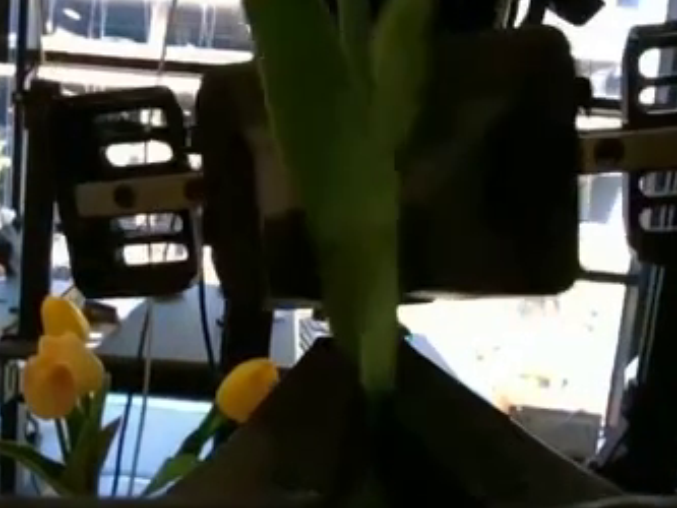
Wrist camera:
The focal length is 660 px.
range to the spot at (116, 127) ... 18 cm
the spot at (531, 82) → the spot at (527, 346) length ... 361 cm
depth reading for the spot at (186, 348) ... 103 cm
farther-by the spot at (82, 59) vs the spot at (531, 82) ... 310 cm
